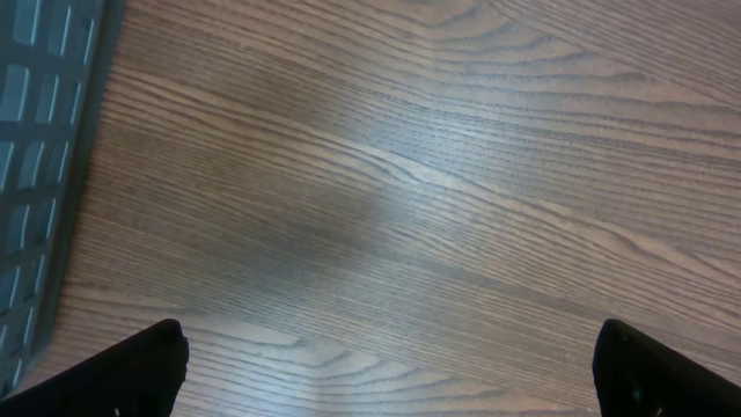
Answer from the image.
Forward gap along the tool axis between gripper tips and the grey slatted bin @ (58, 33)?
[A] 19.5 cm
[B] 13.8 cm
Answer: B
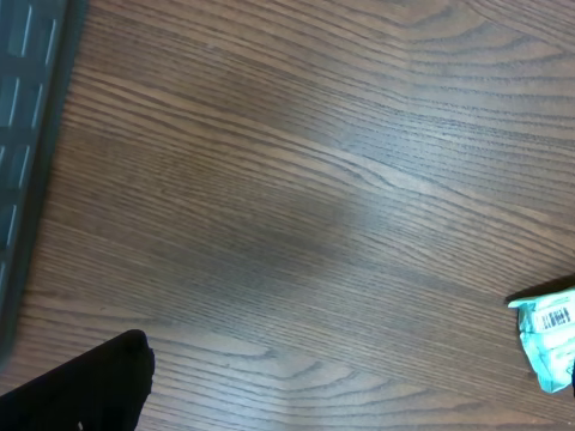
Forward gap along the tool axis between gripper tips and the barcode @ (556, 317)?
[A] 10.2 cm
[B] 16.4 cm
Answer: B
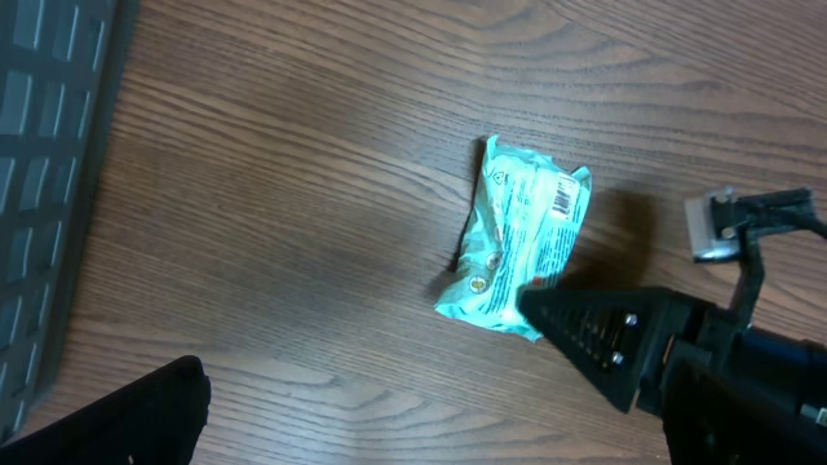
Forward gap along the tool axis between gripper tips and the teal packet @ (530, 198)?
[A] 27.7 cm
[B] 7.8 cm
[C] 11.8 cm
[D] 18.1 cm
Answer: D
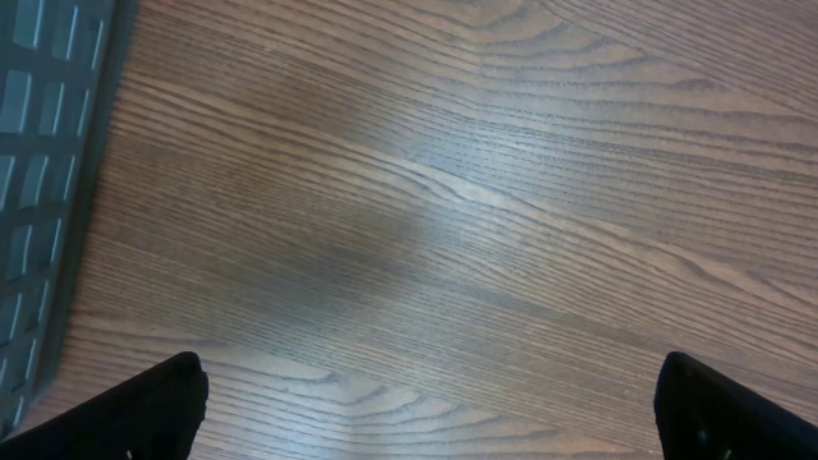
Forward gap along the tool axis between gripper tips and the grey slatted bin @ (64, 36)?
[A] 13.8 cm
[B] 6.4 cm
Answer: A
